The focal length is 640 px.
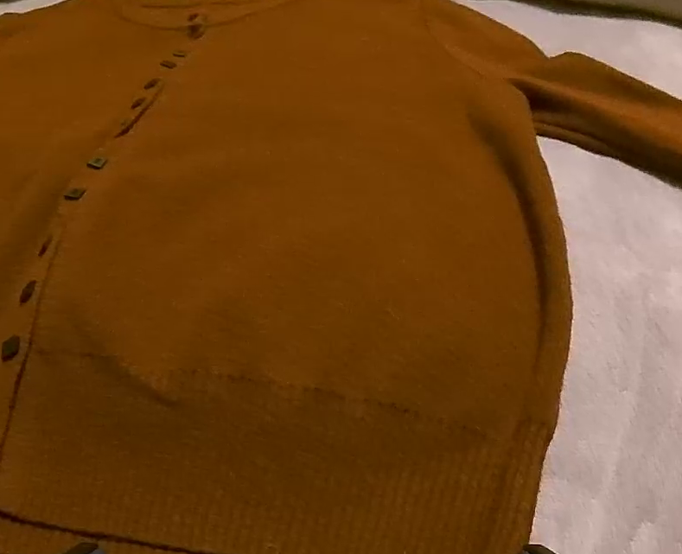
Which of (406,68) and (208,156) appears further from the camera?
(406,68)

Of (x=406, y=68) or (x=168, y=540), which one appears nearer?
(x=168, y=540)

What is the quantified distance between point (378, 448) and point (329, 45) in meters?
0.312

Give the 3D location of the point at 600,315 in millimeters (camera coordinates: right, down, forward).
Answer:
(110, 13, 258)

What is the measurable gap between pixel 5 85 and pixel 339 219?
11.48 inches

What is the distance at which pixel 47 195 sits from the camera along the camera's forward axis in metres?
0.303

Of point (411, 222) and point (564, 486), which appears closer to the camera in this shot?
point (564, 486)

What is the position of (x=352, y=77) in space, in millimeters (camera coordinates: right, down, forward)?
(8, -127, 394)

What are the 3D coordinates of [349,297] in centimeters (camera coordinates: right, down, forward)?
(0.3, 0.8, 25.1)

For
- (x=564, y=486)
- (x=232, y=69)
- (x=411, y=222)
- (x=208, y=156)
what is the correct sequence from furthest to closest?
(x=232, y=69), (x=208, y=156), (x=411, y=222), (x=564, y=486)

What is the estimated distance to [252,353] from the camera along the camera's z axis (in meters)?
0.230

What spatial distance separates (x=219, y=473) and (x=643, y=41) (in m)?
0.498

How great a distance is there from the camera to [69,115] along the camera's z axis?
0.368m

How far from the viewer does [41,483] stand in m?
0.202

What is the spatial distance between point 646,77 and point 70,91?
415 mm

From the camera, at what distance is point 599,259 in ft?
0.927

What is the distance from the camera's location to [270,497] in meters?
0.202

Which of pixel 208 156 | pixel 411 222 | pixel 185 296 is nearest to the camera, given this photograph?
pixel 185 296

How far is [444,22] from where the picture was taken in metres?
0.464

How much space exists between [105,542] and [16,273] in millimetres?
132

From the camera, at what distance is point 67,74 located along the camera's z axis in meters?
0.419

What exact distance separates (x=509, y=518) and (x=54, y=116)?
34.5cm

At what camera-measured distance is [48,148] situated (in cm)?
33.8
